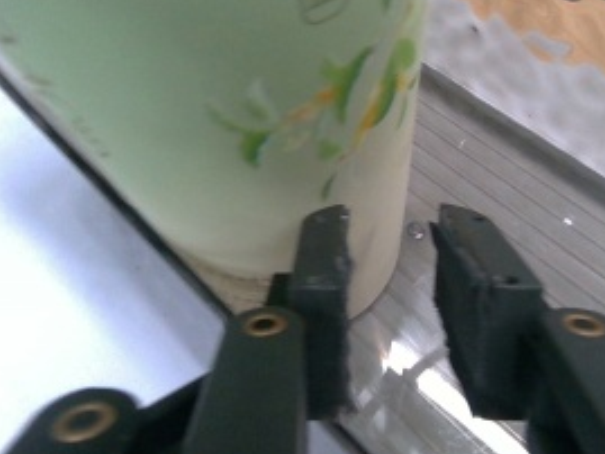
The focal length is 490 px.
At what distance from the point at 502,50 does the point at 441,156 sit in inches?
1.97

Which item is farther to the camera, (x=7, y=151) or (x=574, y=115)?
(x=7, y=151)

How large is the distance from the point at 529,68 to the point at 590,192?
5.7cm

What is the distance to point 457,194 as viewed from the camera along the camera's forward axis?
203mm

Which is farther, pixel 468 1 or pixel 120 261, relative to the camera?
pixel 120 261

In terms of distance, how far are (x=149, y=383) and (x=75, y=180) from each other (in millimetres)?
104

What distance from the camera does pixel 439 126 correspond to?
0.219 m

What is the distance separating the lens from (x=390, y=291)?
18.7 centimetres

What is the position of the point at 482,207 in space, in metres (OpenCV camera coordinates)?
(0.075, -0.008, 0.198)

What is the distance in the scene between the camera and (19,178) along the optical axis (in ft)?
0.787

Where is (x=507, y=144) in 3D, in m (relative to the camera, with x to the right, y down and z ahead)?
(0.091, -0.037, 0.209)

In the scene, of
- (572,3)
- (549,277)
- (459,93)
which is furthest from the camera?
(459,93)

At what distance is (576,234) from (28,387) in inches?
8.64

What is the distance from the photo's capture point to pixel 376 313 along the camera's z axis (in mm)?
184

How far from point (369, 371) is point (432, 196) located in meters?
0.078

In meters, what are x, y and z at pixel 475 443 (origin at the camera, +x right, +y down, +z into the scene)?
(0.058, 0.073, 0.159)

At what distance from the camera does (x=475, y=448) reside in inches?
6.25

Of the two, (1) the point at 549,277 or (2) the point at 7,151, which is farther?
(2) the point at 7,151

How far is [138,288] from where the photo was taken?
0.673 feet

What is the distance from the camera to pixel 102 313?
0.203 meters

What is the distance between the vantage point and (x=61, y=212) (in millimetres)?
228

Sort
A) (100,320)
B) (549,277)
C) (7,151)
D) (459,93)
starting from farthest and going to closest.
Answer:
(7,151), (459,93), (100,320), (549,277)

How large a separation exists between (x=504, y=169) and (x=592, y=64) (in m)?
0.055
